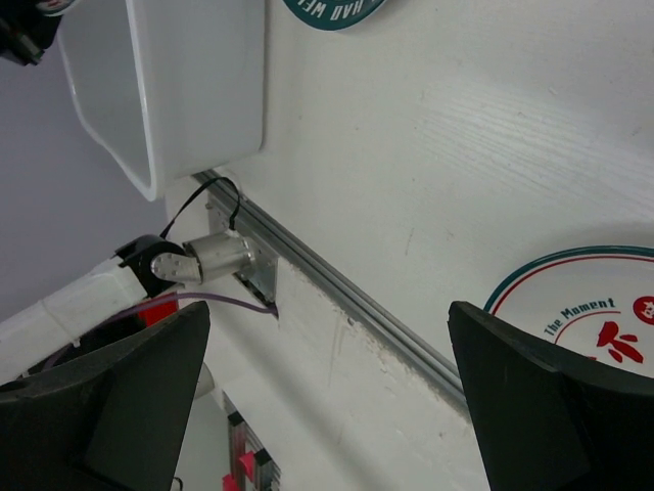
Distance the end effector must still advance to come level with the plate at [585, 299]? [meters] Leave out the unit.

0.060

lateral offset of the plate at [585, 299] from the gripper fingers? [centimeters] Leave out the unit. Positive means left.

-16.1

